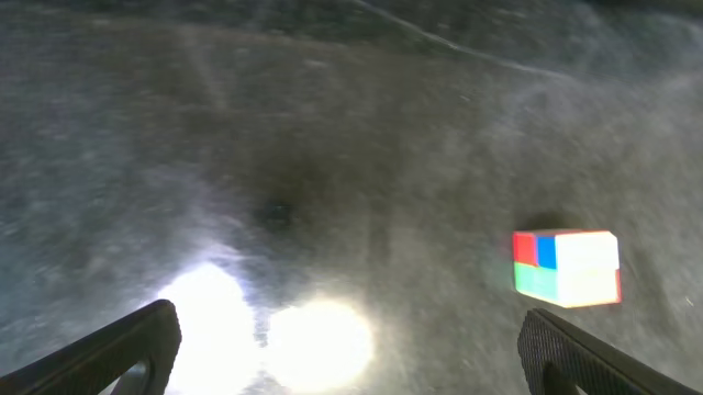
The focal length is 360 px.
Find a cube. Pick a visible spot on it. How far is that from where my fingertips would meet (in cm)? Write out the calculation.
Where the fingertips would meet: at (350, 311), depth ~ 9.9 cm
Cube: at (566, 267), depth ~ 26.1 cm
Forward = object depth - fingertip depth = 26.1 - 9.9 = 16.2 cm
Right of the fingertips ~ 15.8 cm
Down from the fingertips ~ 1.8 cm
Total distance = sqrt(forward**2 + right**2 + down**2) = sqrt(16.2**2 + 15.8**2 + 1.8**2) = 22.7 cm
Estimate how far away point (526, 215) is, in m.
0.307
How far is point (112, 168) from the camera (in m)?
0.241
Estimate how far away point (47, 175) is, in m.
0.233
